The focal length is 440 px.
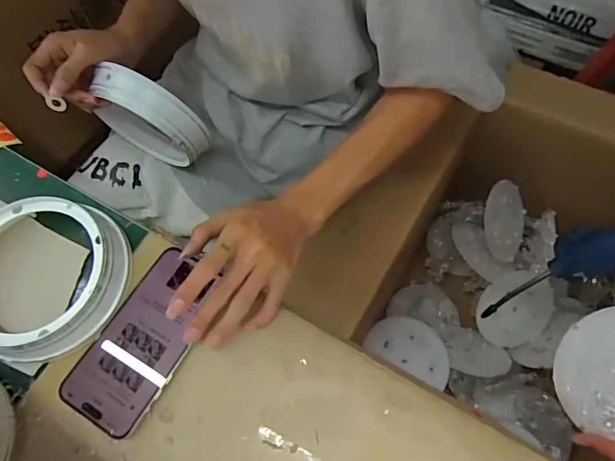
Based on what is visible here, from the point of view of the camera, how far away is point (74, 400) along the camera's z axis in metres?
0.36

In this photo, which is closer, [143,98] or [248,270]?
[248,270]

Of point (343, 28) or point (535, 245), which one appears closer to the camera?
point (343, 28)

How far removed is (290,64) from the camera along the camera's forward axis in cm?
45.2

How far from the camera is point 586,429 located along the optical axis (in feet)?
1.33

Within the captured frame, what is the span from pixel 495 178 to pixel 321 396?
608 mm

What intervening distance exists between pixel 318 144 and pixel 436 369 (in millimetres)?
374

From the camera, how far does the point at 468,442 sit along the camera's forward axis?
0.35 m

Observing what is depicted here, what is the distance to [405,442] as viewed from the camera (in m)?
0.35

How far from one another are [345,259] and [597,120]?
1.404 feet

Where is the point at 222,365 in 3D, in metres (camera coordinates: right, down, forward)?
(-0.073, 0.116, 0.378)

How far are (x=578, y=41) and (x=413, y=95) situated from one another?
3.475 ft

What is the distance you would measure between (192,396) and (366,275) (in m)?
0.28

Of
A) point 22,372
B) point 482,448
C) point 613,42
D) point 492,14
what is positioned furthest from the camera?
point 492,14

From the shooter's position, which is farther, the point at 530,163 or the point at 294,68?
the point at 530,163

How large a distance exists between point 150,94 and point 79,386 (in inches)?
11.83

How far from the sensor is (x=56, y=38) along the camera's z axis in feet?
1.60

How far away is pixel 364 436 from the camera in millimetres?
359

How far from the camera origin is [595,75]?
43.12 inches

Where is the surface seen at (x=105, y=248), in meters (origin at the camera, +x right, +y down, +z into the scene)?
(-0.181, 0.016, 0.396)

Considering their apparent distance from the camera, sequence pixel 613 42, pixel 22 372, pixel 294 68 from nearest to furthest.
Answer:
pixel 22 372 < pixel 294 68 < pixel 613 42

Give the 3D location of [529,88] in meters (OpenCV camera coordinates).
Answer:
(0.328, -0.210, 0.652)

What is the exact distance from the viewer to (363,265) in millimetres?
581
